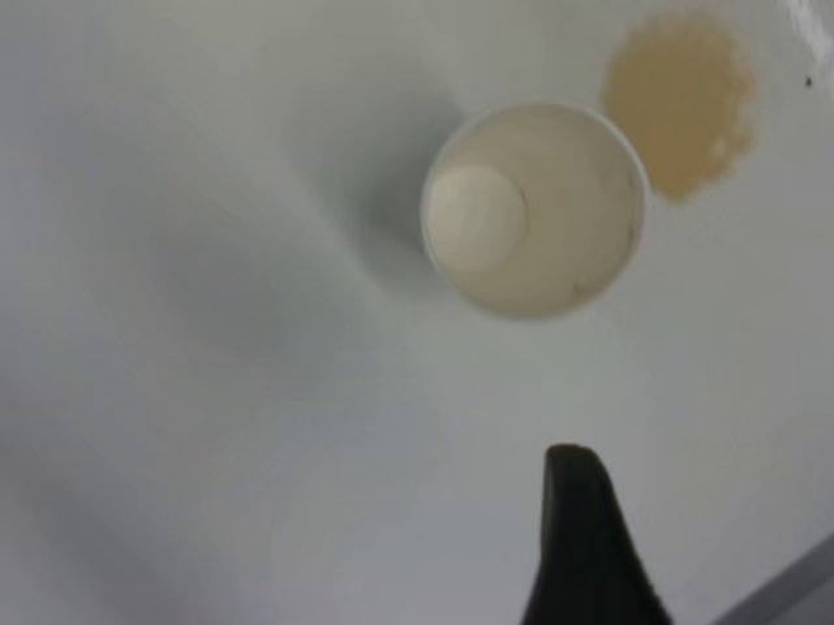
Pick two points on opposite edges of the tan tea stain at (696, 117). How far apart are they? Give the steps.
Actual size ≈ 9.4 cm
Endpoints: (639, 27), (729, 170)
Apparent size = √((729 − 639)² + (170 − 27)²) = 169 px
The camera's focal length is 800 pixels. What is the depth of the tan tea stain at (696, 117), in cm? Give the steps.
Depth = focal length × actual size ÷ apparent size = 800 × 9.4 ÷ 169 = 44.5 cm
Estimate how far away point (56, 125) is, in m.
0.393
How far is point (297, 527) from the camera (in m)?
0.428
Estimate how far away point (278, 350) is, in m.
0.419
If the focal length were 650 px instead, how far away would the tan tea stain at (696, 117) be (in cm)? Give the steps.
Depth = focal length × actual size ÷ apparent size = 650 × 9.4 ÷ 169 = 36.2 cm
